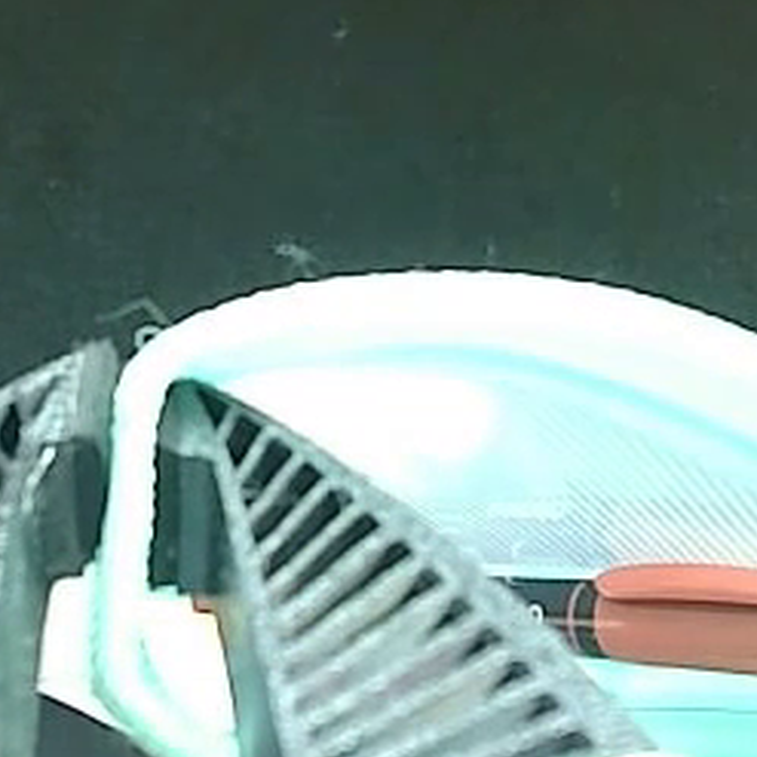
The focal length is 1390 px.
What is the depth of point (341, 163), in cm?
28.8
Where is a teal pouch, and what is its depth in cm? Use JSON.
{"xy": [718, 436], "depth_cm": 15.8}
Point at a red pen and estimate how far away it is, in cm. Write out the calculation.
Pixel: (734, 629)
Edges: (704, 671), (714, 564)
Apparent size = √((714 - 704)² + (671 - 564)²) = 107 px
Actual size ≈ 1.2 cm
Distance from the camera = focal length × actual size / apparent size = 1390 × 1.2 / 107 = 15.6 cm
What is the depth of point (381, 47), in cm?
29.1
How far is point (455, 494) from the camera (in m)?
0.164
